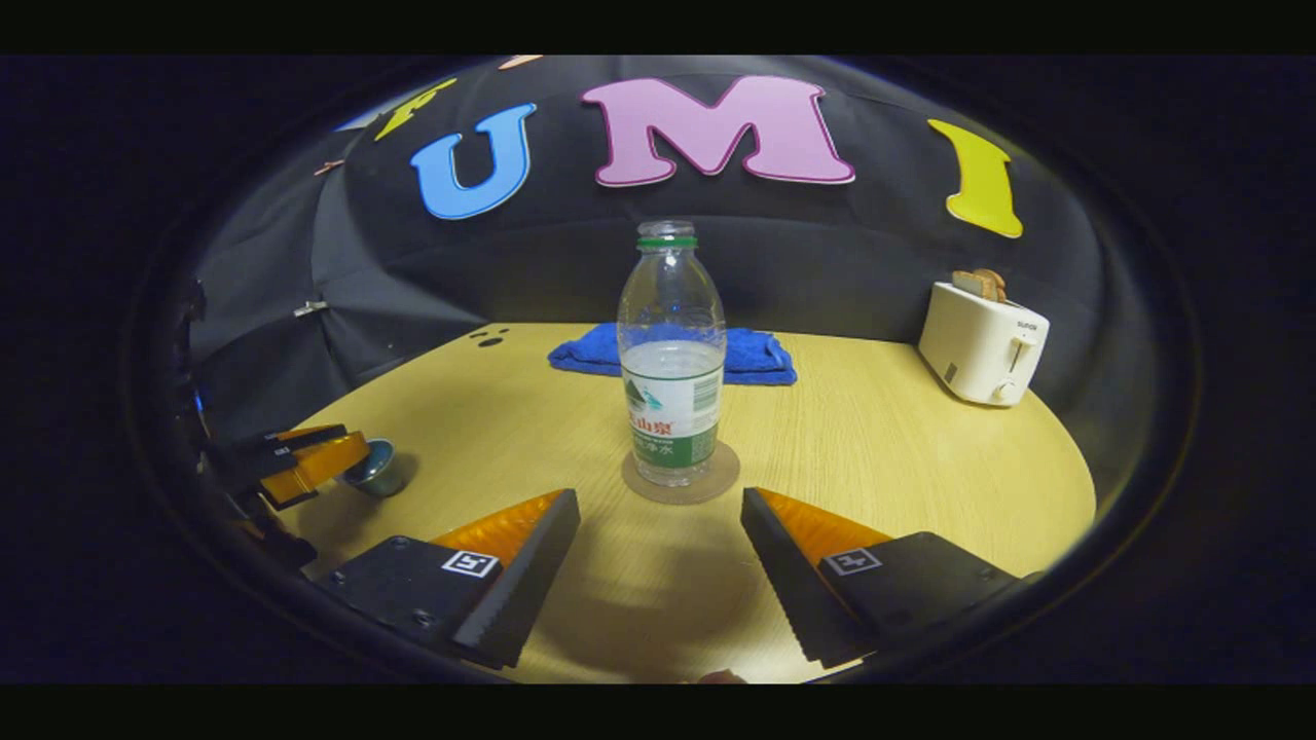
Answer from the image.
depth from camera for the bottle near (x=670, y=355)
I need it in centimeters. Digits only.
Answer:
18.0
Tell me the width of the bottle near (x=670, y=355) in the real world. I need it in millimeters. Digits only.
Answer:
64
